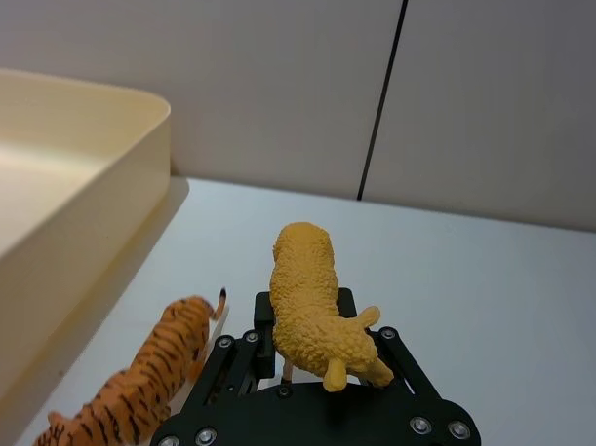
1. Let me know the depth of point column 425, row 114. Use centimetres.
Point column 425, row 114 sits about 33.1 cm away.
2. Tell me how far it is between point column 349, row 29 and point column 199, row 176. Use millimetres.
It comes to 197 mm.
